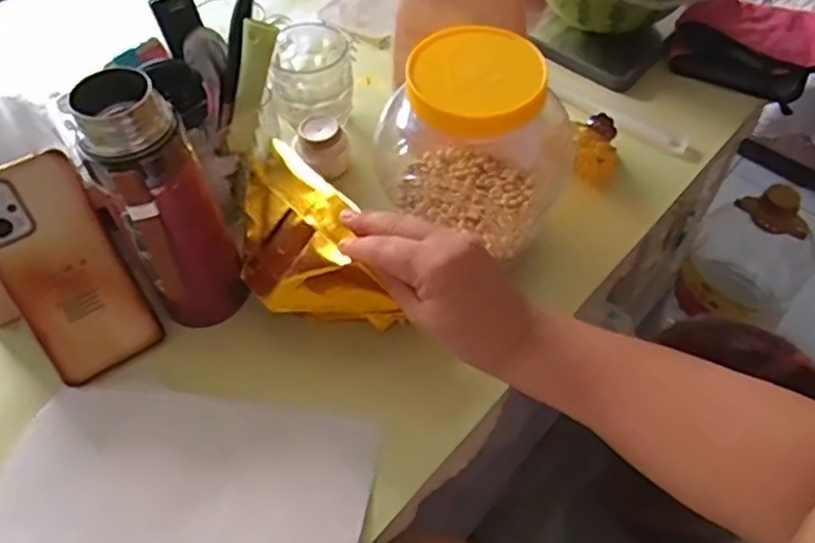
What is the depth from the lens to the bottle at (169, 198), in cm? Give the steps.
Opposite edges: (94, 72), (220, 323)
Actual span parallel to the image plane ≈ 19.4 cm
Span in pixels = sqrt((220 - 94)^2 + (323 - 72)^2) = 281 px
Focal length ≈ 690 px
Depth = focal length * actual span / span in pixels = 690 * 19.4 / 281 = 47.6 cm
